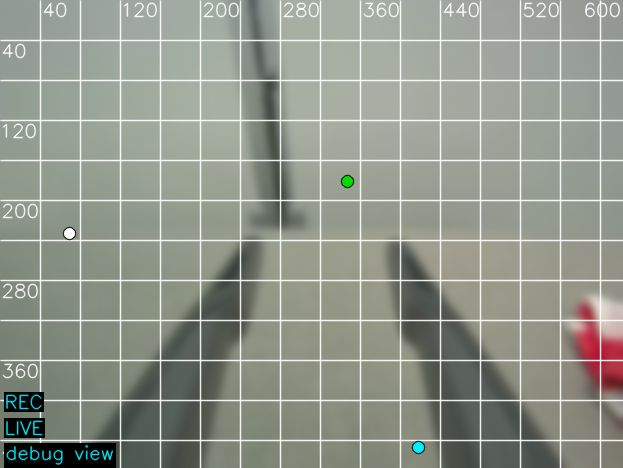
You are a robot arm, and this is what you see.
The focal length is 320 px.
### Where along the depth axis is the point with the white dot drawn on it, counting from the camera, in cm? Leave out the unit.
40.3

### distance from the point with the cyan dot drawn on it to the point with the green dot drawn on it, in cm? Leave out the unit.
50.3

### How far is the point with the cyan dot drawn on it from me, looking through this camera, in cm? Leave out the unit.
16.2

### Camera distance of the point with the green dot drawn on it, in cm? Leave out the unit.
61.7

